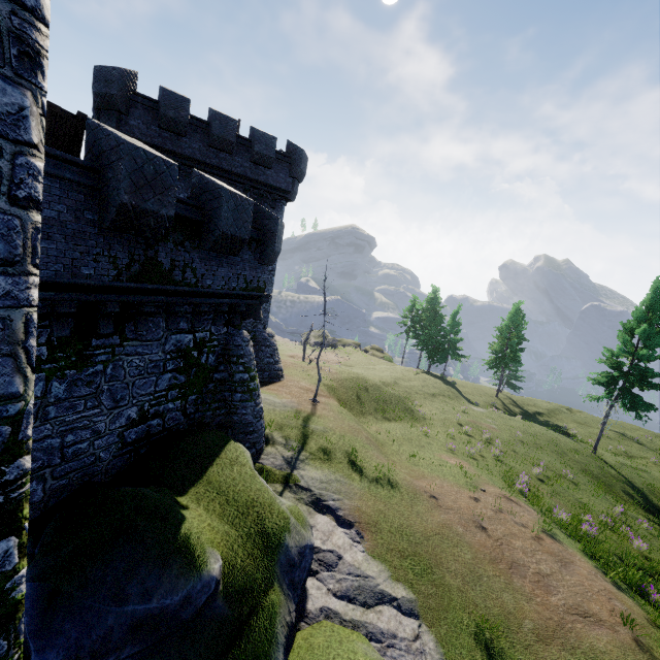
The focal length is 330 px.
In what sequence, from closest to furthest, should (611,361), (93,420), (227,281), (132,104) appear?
1. (93,420)
2. (227,281)
3. (132,104)
4. (611,361)

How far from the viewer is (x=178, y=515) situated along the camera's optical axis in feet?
26.8

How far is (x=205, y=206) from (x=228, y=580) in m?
9.92

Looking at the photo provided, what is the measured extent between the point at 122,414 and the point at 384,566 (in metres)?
9.12

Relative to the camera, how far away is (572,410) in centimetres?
4738

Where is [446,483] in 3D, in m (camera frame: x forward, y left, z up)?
(15.59, -5.48, -7.24)

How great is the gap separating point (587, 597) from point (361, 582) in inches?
267

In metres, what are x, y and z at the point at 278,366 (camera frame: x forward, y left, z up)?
(23.34, 3.61, -2.59)

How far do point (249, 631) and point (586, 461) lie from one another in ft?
97.7

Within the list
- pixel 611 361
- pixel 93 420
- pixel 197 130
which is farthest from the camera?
pixel 611 361

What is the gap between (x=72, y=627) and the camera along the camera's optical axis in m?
6.49

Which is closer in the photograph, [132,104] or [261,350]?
[132,104]

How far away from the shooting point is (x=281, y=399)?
19312mm

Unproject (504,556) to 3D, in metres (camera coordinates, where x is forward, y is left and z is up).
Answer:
(11.27, -5.97, -7.73)

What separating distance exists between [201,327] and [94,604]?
7296mm

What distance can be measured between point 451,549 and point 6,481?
12.5m

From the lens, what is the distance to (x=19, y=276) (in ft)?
8.61

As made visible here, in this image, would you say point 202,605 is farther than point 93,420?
No

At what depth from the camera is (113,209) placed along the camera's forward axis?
7.13 meters

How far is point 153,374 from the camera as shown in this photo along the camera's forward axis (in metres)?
10.1

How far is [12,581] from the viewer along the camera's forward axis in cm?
305

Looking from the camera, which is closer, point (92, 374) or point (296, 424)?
point (92, 374)

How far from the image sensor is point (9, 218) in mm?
2502
